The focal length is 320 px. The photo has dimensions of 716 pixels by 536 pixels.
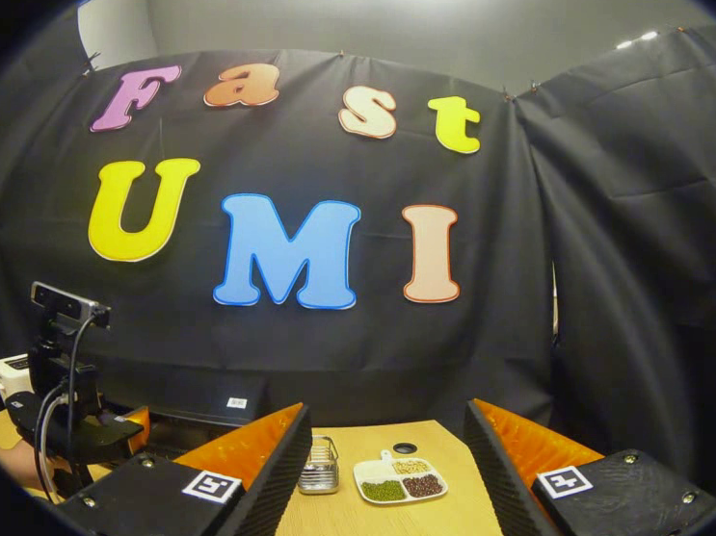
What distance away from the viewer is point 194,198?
2.208 ft

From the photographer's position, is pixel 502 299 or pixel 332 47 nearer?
pixel 502 299

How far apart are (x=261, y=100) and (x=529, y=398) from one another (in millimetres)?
1271

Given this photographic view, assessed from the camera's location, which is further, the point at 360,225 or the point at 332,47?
the point at 332,47

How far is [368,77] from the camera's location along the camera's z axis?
0.859m

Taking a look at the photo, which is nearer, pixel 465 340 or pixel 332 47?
pixel 465 340

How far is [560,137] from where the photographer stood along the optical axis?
31.06 inches

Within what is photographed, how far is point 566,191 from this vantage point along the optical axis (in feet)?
2.562

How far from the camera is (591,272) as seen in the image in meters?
0.664

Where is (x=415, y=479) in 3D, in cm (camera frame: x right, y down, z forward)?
(9.1, 41.6, 41.2)

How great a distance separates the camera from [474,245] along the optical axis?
821 millimetres

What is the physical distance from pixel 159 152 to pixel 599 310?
4.170 ft

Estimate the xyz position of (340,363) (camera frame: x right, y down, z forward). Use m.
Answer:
(-0.043, 0.253, 0.695)

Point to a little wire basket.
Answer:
(318, 470)

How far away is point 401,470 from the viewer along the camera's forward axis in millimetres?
444

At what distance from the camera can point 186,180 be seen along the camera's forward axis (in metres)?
0.673

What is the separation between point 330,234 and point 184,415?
1.785ft

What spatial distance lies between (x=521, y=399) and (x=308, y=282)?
71.0cm
